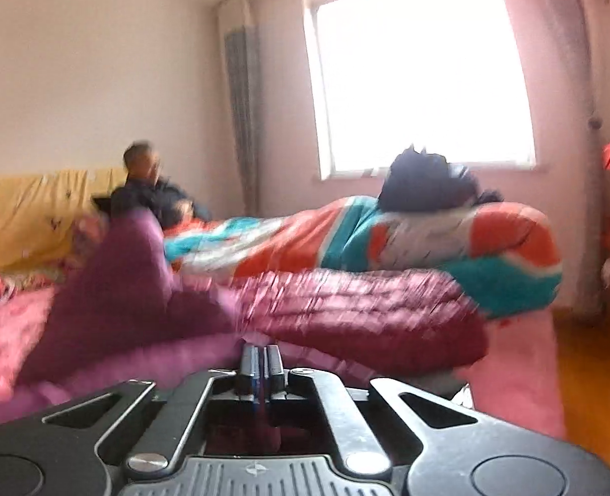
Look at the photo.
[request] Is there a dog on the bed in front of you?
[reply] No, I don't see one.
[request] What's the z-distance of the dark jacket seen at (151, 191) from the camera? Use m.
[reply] 1.55 meters.
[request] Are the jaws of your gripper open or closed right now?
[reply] Closed
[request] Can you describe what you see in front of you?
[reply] My gripper is facing a bed piled with purple and multicoloured bedding, with a person in dark clothing sitting at the far left and a bright window behind.
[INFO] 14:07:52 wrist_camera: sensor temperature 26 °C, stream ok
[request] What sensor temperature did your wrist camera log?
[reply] 26 °C
